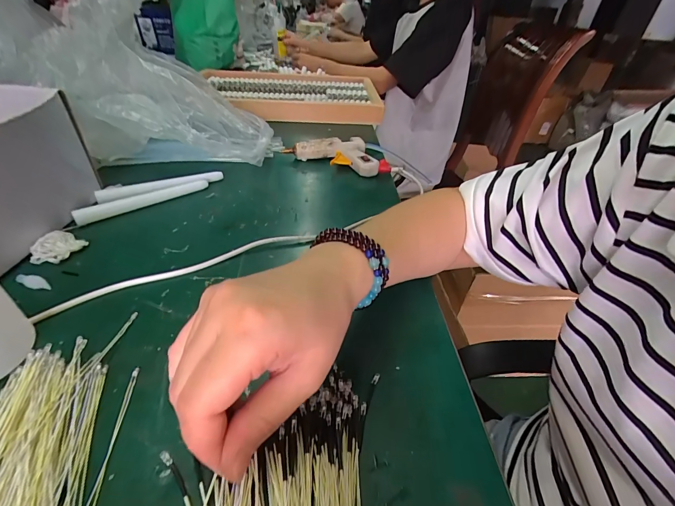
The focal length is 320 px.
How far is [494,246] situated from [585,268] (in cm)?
6.3

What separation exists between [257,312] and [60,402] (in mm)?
171

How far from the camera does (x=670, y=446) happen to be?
0.176 m

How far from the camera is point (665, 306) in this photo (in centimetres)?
18.5

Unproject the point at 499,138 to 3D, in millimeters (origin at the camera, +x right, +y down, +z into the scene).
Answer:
(548, -388, 1090)

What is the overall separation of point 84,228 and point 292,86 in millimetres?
640

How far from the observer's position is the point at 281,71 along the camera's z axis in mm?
858

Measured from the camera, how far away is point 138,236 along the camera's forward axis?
1.146 ft

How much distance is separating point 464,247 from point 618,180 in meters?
0.117

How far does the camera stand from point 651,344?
0.614 ft

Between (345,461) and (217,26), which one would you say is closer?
(345,461)

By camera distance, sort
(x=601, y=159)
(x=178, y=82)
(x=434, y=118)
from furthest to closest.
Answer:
(x=434, y=118) → (x=178, y=82) → (x=601, y=159)

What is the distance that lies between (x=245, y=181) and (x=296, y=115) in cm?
27.7

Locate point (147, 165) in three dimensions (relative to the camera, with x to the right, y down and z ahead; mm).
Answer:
(-288, -134, 490)

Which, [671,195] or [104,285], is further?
[104,285]

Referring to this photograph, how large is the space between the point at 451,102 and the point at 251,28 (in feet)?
2.840

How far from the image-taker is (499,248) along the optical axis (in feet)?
0.886

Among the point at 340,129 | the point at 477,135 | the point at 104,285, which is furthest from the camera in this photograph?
the point at 477,135

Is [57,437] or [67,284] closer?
[57,437]

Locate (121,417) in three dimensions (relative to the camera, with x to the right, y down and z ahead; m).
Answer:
(-0.137, 0.105, 0.205)

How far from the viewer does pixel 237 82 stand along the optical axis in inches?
31.80

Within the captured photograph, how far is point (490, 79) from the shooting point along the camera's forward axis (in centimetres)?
118.4

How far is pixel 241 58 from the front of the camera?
102.4cm
